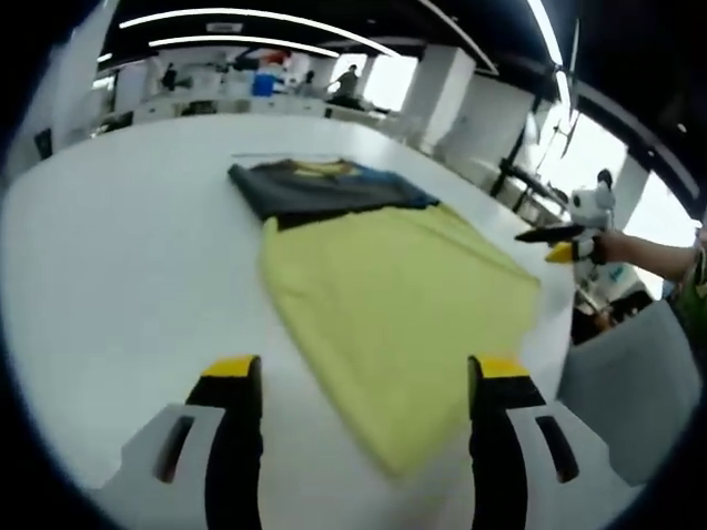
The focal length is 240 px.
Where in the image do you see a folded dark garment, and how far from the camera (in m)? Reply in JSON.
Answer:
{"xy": [315, 187], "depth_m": 0.323}

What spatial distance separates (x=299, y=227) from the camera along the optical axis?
0.245 m

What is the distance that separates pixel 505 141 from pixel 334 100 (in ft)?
11.141

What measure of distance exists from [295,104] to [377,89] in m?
4.079

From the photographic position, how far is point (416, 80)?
341.5 centimetres

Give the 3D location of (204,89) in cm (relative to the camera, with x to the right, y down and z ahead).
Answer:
(-134.9, -153.9, 133.2)

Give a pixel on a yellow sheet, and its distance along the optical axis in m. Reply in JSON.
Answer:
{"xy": [387, 297], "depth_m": 0.205}

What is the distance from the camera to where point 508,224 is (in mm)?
509

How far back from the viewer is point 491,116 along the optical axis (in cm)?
346.9

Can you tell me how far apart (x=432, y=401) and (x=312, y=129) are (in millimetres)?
831

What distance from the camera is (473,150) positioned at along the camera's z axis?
13.039 feet

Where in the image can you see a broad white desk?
[122, 277]

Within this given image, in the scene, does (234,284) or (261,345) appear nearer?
(261,345)

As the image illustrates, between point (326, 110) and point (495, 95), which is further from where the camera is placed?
point (495, 95)

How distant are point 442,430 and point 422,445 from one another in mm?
19

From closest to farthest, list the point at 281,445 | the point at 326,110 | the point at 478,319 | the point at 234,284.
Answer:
the point at 281,445 < the point at 234,284 < the point at 478,319 < the point at 326,110

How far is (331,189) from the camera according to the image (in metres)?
0.332

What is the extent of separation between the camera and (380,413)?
4.97 inches

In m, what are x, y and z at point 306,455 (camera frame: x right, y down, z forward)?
(-0.027, 0.104, 0.096)

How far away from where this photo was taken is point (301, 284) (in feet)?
0.620
